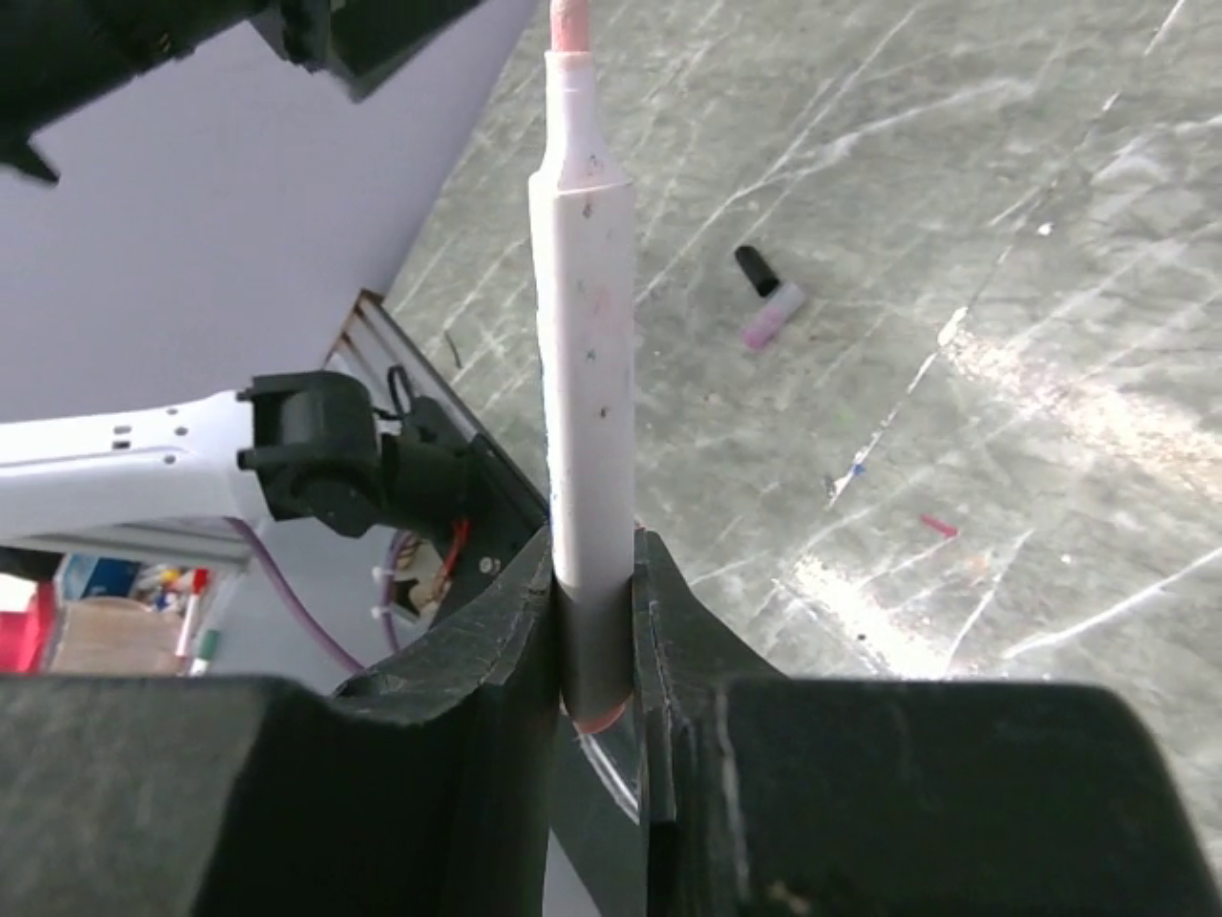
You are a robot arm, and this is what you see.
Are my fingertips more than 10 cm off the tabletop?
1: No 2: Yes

2

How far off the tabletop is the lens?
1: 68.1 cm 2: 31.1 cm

2

